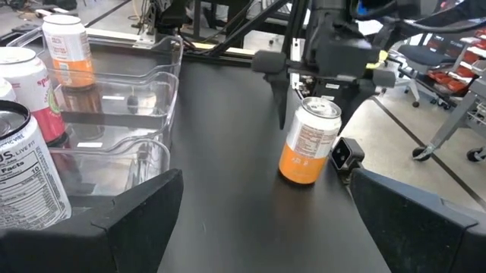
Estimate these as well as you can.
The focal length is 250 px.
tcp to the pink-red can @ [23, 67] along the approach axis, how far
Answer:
0.206 m more.
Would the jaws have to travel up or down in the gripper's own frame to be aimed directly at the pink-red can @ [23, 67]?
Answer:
The gripper should go up.
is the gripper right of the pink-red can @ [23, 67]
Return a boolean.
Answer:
True
